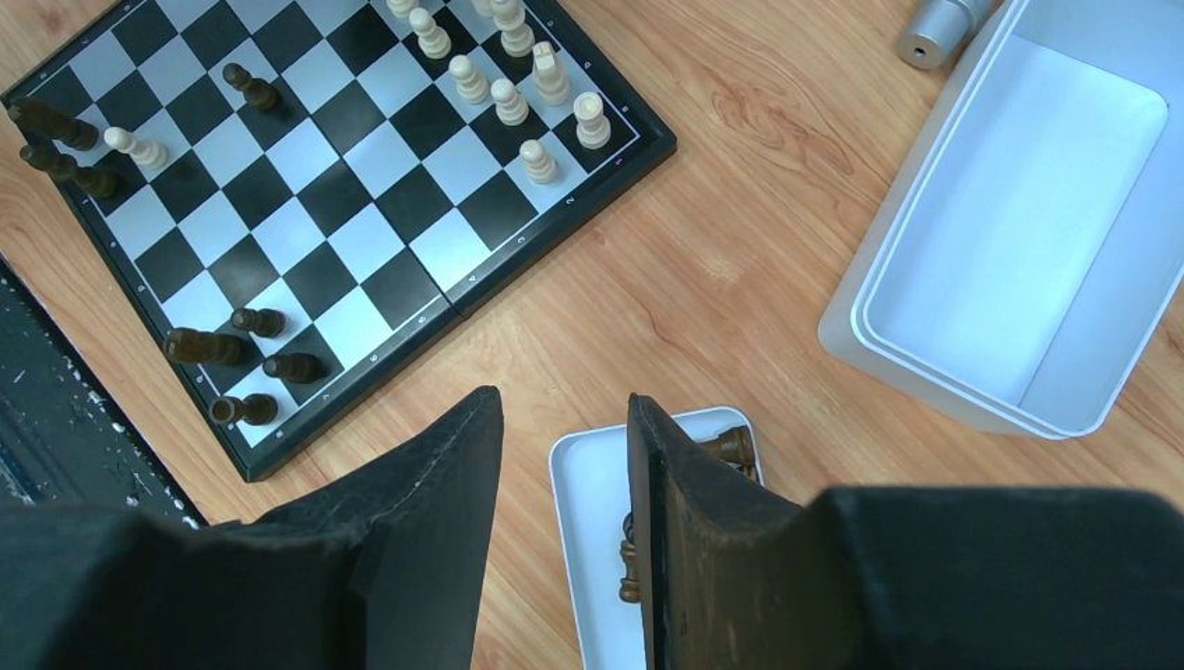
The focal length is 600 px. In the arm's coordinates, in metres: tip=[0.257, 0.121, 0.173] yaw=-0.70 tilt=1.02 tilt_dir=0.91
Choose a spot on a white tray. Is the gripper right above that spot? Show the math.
White tray: pixel (589, 454)
Going straight down, the gripper lands at: (602, 409)
Error right in the picture ~ -0.007 m
Error up in the picture ~ -0.023 m
Picture right, in the arm's axes = (cos(yaw), sin(yaw)) = (cos(-0.70), sin(-0.70)) = (0.765, -0.644)
Picture up, in the arm's axes = (-sin(yaw), cos(yaw)) = (0.644, 0.765)
Move = error right * picture right + error up * picture up = -0.007 * (0.765, -0.644) + (-0.023) * (0.644, 0.765) = (-0.020, -0.013) m
New position = tip + move = (0.257, 0.121) + (-0.020, -0.013) = (0.237, 0.108) m
Length of the move = sqrt((-0.020)**2 + (-0.013)**2) = 0.024 m
Lined up (within 0.02 m)? 0.024 >= 0.02, so no
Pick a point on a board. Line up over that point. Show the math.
Board: pixel (346, 210)
Going straight down, the gripper lands at: (602, 409)
Error right in the picture ~ -0.134 m
Error up in the picture ~ 0.106 m
Picture right, in the arm's axes = (cos(yaw), sin(yaw)) = (cos(-0.70), sin(-0.70)) = (0.765, -0.644)
Picture up, in the arm's axes = (-sin(yaw), cos(yaw)) = (0.644, 0.765)
Move = error right * picture right + error up * picture up = -0.134 * (0.765, -0.644) + 0.106 * (0.644, 0.765) = (-0.034, 0.167) m
New position = tip + move = (0.257, 0.121) + (-0.034, 0.167) = (0.223, 0.288) m
Length of the move = sqrt((-0.034)**2 + 0.167**2) = 0.170 m
Lined up before moving (within 0.02 m)? 0.170 >= 0.02, so no
